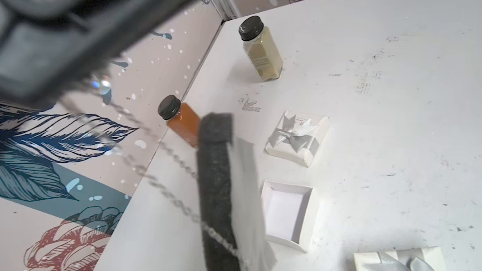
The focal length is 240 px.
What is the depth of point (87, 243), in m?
0.511
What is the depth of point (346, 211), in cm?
30.5
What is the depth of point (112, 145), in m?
0.538
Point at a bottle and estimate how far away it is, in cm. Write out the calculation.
Position in the image: (259, 47)
Edges: (247, 55), (274, 43)
Span in pixels = sqrt((274 - 247)**2 + (55 - 43)**2) = 30 px
Physical span ~ 5.2 cm
Depth = focal length * physical span / span in pixels = 240 * 5.2 / 30 = 41.6 cm
